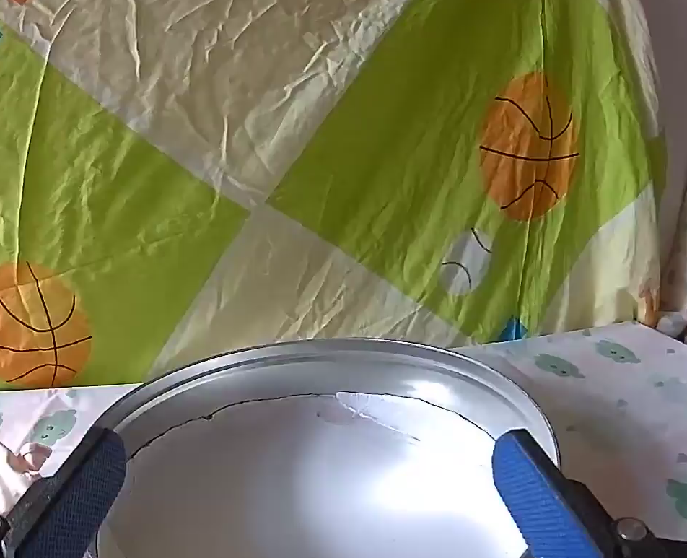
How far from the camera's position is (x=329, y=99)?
1.223 feet

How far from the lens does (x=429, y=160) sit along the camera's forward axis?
16.96 inches

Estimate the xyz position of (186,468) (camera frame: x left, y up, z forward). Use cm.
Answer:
(10.5, -12.8, 26.7)

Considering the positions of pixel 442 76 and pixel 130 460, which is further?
pixel 442 76

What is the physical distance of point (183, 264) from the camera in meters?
0.388

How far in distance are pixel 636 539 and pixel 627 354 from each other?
44.9 cm

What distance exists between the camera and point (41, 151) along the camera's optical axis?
31.8 cm

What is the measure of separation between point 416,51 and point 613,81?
0.251m

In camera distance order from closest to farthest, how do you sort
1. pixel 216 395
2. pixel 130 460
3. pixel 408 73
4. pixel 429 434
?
pixel 130 460 → pixel 429 434 → pixel 216 395 → pixel 408 73

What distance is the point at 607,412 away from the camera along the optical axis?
32.1 cm

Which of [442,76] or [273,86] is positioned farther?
[442,76]

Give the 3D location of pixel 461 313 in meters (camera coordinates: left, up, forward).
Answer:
(-0.128, -0.036, 0.468)

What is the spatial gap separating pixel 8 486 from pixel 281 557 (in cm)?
17.3

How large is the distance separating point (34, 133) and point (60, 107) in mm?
34

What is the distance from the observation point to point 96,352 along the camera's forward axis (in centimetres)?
39.3

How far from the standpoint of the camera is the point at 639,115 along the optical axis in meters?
0.422

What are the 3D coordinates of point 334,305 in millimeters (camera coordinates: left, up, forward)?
(9, -27, 448)

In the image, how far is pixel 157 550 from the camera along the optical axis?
0.615 feet

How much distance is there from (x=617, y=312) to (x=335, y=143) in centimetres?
41.2

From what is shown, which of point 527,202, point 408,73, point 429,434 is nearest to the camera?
point 429,434

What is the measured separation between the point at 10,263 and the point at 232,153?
0.238m

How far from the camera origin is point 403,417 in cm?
33.0

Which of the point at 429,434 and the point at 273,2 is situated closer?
the point at 429,434
